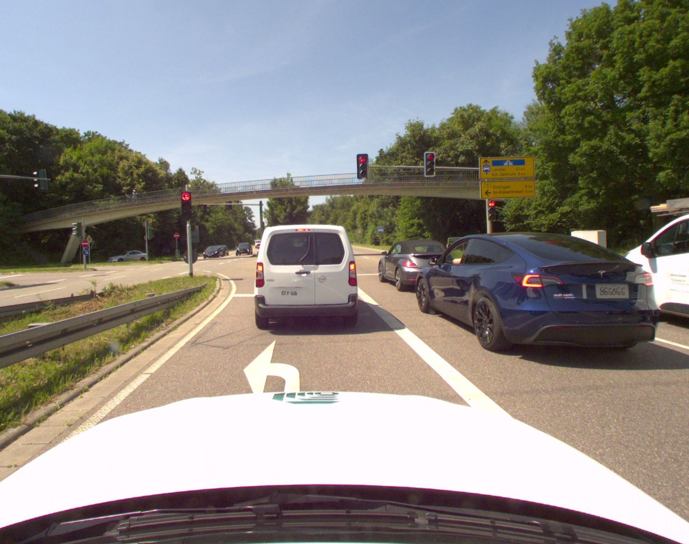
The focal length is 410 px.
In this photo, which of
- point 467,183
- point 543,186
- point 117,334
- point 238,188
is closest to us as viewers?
point 117,334

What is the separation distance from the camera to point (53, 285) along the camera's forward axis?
685 inches

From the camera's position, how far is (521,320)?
516cm

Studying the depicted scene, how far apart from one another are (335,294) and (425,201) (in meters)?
36.7

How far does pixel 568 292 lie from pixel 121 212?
45.9m

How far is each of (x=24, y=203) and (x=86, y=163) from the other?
9305 mm

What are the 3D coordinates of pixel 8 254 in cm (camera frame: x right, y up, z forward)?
(-3739, 186, 4119)

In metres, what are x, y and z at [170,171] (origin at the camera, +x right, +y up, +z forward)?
(-33.02, 18.66, 71.93)

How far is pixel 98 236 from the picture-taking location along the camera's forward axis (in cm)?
4918

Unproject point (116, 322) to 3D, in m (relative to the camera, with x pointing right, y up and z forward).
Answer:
(-3.45, -0.75, 5.84)

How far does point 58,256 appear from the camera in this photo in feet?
148

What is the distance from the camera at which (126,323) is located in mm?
6557

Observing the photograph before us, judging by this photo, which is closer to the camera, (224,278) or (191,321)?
(191,321)

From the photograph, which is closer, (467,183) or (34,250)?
(467,183)

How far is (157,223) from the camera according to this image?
53903 mm

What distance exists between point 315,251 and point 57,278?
74.5ft

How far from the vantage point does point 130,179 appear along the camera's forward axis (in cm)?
5363

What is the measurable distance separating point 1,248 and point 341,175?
3875 cm

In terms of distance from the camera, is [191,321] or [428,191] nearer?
[191,321]

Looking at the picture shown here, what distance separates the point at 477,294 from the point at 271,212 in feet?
143

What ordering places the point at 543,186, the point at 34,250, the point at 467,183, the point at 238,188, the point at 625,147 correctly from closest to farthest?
the point at 625,147 < the point at 543,186 < the point at 467,183 < the point at 238,188 < the point at 34,250

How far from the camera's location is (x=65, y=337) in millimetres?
4542

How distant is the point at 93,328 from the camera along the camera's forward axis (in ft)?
17.1
